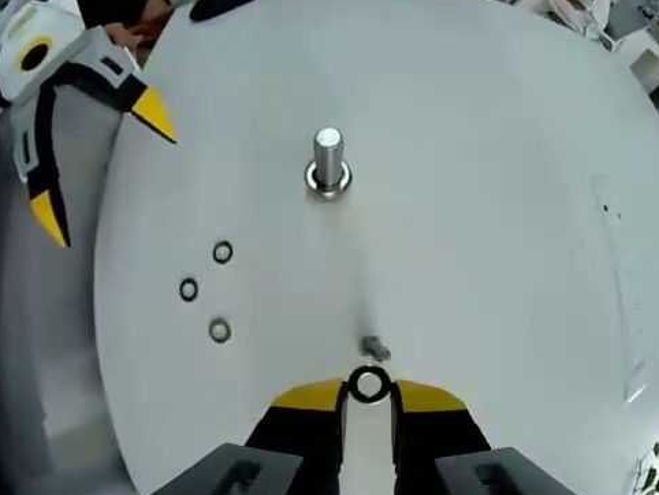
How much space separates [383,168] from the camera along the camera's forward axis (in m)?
0.240

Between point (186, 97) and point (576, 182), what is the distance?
0.459 m

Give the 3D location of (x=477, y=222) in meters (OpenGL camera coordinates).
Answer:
(0.128, 0.023, -0.228)

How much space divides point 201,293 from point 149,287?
2.15 inches

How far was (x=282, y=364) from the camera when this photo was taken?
201mm

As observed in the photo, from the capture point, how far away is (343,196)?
0.233 m

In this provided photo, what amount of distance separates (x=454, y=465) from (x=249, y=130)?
0.919 ft

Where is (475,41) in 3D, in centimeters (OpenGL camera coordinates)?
(19.8, 29.8, -29.7)

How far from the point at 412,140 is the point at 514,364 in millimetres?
223

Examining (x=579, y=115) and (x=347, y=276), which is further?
(x=579, y=115)

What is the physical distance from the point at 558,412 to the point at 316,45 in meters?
0.478

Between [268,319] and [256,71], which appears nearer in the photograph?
[268,319]

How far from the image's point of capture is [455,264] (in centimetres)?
21.9

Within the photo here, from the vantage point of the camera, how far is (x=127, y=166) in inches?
9.73

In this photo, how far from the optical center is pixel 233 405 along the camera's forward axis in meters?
0.193

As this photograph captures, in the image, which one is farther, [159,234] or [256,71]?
[256,71]

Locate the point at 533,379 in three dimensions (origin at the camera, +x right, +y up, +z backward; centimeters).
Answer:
(18.0, -11.9, -19.2)

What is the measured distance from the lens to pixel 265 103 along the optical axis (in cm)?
26.0

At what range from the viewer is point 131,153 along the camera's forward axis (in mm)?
251

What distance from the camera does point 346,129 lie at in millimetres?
251

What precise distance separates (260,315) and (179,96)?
0.262m
